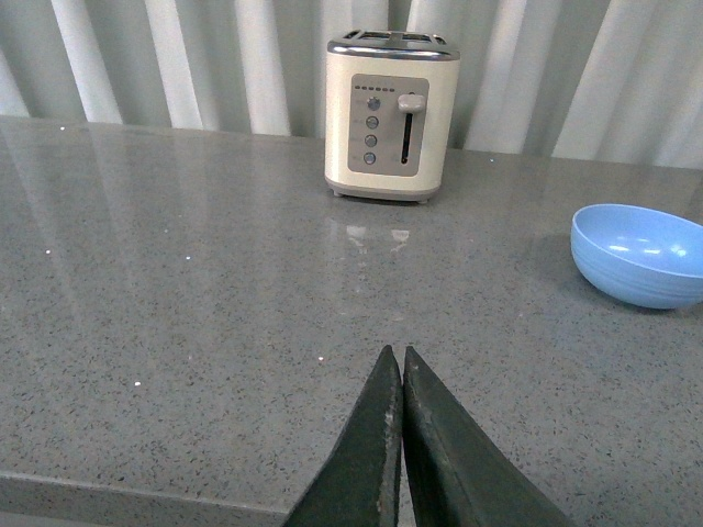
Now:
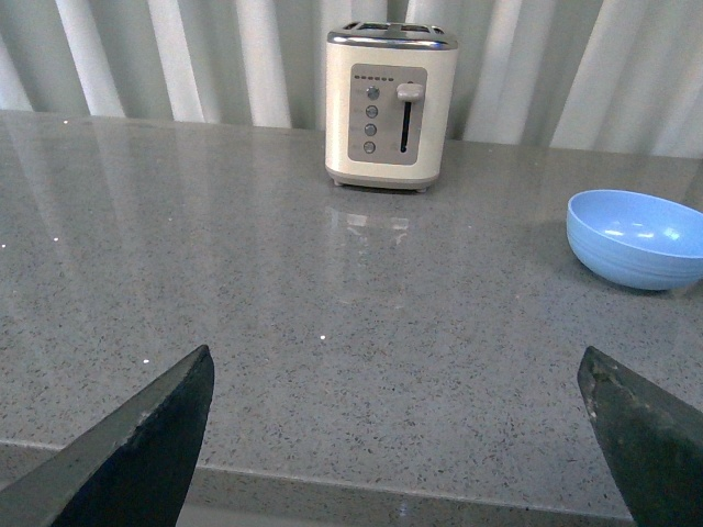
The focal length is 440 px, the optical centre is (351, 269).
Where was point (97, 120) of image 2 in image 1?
[94, 126]
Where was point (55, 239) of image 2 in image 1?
[47, 252]
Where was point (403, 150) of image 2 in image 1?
[404, 162]
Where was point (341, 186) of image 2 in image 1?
[340, 196]
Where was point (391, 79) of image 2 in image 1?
[392, 90]
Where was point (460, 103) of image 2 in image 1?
[462, 112]
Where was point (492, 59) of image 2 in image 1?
[494, 68]
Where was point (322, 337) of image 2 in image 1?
[320, 358]
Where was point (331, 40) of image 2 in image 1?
[331, 49]
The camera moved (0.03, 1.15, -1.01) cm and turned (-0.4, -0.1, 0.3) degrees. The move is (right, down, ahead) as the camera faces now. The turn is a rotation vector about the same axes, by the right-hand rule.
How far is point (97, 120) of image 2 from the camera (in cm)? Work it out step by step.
Same point in image 1: (94, 126)
Lens distortion: small
Corrected for the turn = (94, 126) rotated by (0.4, 0.1, -0.3) degrees = (94, 124)
Shift in y = 124 − 120 = 4 px, too small to triangulate
Depth ≈ 86.8 cm
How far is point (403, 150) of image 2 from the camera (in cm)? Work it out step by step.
Same point in image 1: (404, 162)
Lens distortion: small
Corrected for the turn = (404, 162) rotated by (0.4, 0.1, -0.3) degrees = (404, 158)
Shift in y = 158 − 150 = 8 px, too small to triangulate
Depth ≈ 53.1 cm
